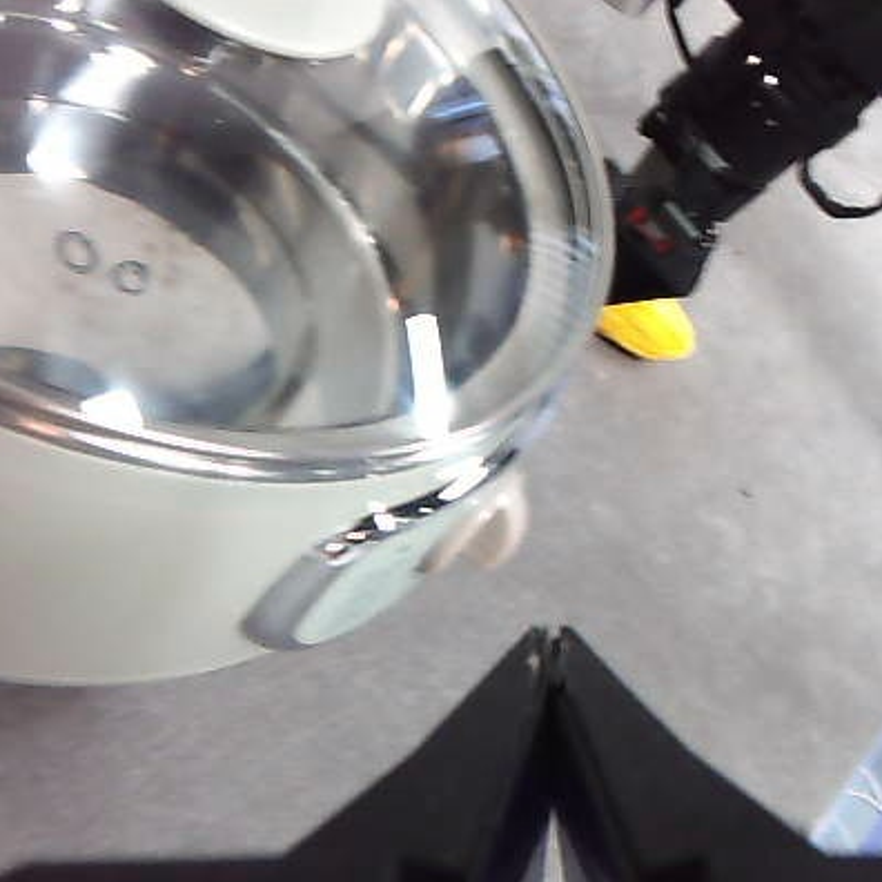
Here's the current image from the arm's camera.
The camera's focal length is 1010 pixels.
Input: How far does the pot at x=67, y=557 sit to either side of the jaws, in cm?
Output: left: 9.7
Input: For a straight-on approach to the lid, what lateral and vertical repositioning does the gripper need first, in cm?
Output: left: 11.2 and up: 4.2
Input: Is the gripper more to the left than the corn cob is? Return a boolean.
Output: true
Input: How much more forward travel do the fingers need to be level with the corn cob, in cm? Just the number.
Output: 37.3
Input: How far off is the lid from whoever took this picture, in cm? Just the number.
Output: 34.7
